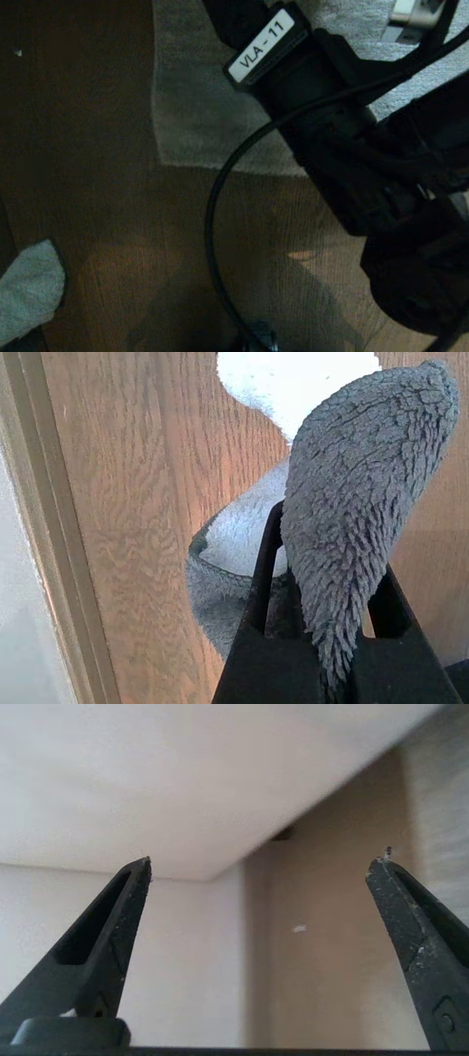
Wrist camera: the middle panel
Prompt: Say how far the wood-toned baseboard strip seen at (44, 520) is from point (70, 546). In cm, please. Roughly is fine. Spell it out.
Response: five centimetres

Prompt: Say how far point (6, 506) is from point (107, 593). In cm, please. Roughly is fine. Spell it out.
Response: eighteen centimetres

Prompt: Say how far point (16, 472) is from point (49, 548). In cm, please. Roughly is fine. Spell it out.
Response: nine centimetres

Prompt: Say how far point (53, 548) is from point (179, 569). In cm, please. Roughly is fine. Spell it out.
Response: fourteen centimetres

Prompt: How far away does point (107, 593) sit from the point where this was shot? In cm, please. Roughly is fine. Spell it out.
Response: fifty-five centimetres

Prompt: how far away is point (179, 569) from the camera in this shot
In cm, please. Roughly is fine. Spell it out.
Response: fifty-three centimetres

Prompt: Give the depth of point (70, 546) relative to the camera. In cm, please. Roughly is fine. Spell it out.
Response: fifty centimetres

